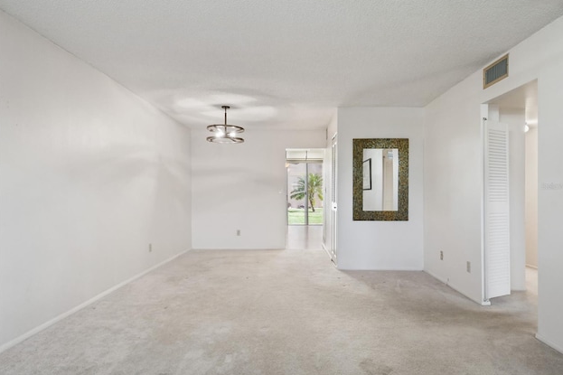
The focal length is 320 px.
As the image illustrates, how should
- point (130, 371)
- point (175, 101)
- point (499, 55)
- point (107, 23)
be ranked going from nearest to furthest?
point (130, 371)
point (107, 23)
point (499, 55)
point (175, 101)

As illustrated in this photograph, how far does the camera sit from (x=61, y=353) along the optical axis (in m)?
2.34

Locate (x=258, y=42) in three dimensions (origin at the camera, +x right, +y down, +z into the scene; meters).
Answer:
(-0.20, -1.26, 2.79)

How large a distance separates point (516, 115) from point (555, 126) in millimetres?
1707

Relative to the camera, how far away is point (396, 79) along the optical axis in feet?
12.2

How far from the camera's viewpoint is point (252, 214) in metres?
6.63

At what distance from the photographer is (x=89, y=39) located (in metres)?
2.76

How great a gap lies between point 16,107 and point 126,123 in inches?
64.5

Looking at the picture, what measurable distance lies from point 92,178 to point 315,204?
968 cm

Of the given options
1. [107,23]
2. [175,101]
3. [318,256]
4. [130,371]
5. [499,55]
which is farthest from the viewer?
[318,256]

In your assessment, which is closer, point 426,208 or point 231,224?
point 426,208

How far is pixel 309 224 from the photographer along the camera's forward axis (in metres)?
10.9

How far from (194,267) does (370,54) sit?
3852 mm

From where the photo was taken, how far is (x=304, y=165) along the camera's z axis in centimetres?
1113

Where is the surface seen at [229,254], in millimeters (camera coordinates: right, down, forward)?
(-969, 1259, 6059)

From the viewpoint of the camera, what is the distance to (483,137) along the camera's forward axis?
3.40 m

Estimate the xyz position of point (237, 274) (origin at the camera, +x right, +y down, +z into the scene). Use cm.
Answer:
(-63, 124, 460)

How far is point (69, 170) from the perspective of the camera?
307 cm

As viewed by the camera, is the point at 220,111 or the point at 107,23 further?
the point at 220,111

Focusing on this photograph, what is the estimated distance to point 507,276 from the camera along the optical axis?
3.47m

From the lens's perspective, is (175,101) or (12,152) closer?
(12,152)

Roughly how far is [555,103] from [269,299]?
3.10 metres

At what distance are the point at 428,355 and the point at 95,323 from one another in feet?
9.06
